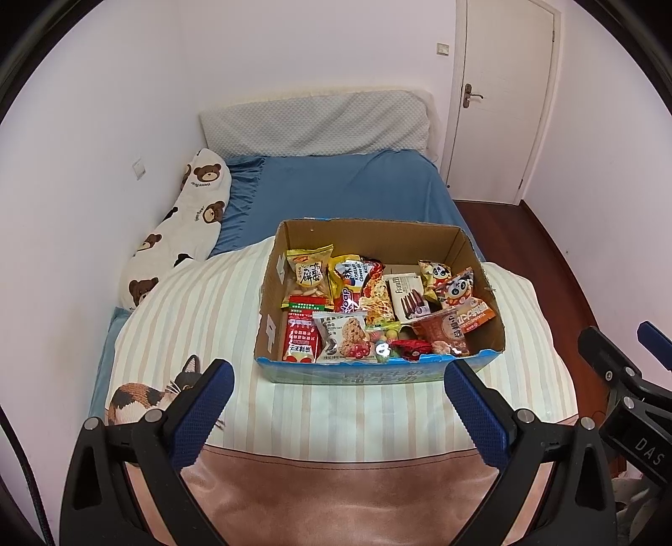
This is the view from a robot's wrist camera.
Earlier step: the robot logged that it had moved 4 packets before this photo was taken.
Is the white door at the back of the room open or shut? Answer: The white door is shut.
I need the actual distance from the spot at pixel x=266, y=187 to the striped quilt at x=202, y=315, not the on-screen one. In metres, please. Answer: 1.12
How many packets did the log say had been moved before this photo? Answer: 4 packets
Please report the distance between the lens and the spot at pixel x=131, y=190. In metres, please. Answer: 0.84
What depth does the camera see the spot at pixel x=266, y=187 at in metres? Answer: 1.35
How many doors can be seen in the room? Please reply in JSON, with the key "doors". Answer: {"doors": 1}
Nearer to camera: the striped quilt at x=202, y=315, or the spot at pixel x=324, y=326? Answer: spot at pixel x=324, y=326
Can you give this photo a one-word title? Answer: Snacks
